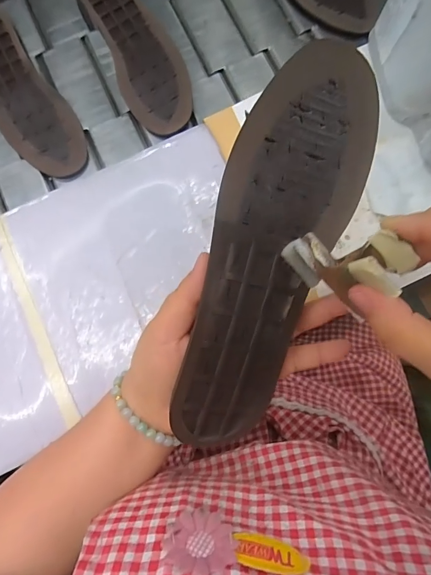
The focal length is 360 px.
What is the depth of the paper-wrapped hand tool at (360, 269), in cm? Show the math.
Edge pixels: (282, 257), (419, 257)
True size parallel to the image plane ≈ 7.7 cm
Apparent size = 419 - 282 = 137 px
Distance = focal length × true size / apparent size = 360 × 7.7 / 137 = 20.2 cm
